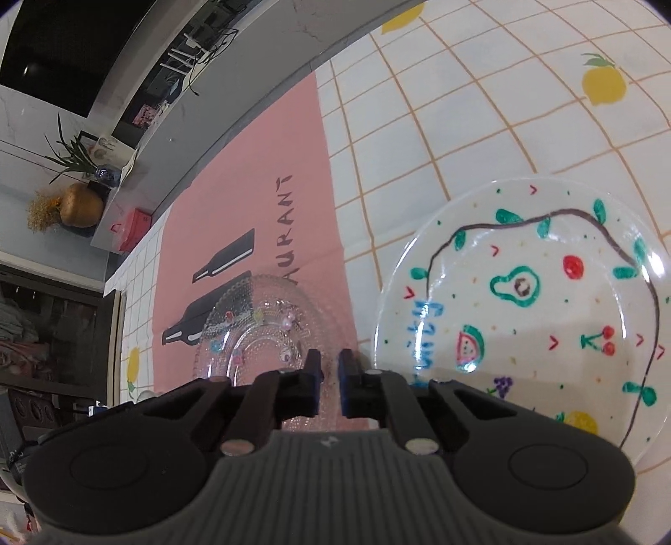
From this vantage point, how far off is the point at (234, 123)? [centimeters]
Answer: 128.1cm.
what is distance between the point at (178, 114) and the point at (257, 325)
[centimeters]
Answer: It comes to 140.5cm.
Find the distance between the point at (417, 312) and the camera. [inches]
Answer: Its depth is about 5.7in.
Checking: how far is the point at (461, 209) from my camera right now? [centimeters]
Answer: I'd estimate 13.7cm.
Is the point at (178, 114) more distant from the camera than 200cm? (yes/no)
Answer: no
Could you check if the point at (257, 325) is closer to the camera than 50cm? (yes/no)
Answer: yes
